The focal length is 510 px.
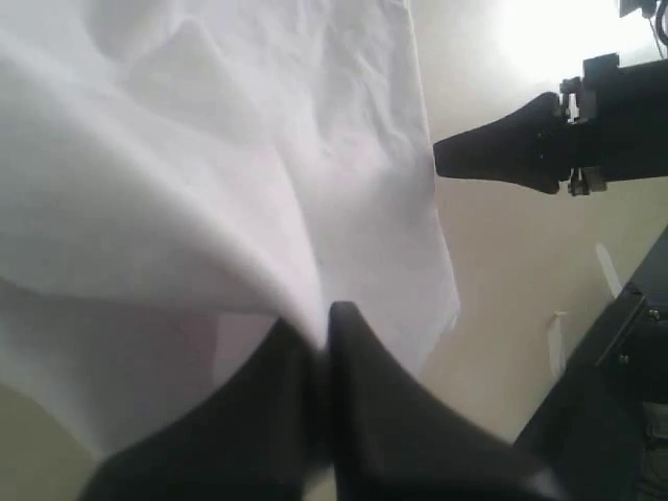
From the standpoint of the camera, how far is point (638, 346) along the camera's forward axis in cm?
45.1

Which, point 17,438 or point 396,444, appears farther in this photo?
point 17,438

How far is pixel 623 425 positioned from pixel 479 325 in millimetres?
199

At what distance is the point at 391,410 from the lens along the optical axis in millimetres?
76

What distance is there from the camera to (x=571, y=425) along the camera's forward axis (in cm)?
41.1

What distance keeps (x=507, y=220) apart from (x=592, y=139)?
145 millimetres

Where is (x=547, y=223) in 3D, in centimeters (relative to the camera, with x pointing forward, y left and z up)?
(41.1, -17.1, 0.3)

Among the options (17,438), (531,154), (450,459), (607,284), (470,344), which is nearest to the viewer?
(450,459)

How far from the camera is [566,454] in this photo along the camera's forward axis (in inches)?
16.03

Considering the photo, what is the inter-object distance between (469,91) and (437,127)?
1.94 inches

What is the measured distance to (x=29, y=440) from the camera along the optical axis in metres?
0.205

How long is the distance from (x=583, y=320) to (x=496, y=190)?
141 millimetres

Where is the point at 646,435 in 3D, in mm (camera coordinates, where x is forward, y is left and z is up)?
(458, -278, -184)

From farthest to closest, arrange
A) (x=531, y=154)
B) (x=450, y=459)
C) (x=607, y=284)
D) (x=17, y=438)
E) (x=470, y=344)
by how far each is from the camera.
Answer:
(x=607, y=284) > (x=470, y=344) > (x=531, y=154) > (x=17, y=438) > (x=450, y=459)

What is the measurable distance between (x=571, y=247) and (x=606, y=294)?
2.59 inches

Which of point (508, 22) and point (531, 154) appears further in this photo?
point (508, 22)

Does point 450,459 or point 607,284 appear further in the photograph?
point 607,284

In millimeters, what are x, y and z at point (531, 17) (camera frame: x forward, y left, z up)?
(442, -170, 179)

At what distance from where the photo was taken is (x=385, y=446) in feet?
0.217

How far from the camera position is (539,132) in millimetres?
260

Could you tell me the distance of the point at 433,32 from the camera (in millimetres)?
373

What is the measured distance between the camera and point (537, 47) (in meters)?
0.441

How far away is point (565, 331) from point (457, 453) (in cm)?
38.7
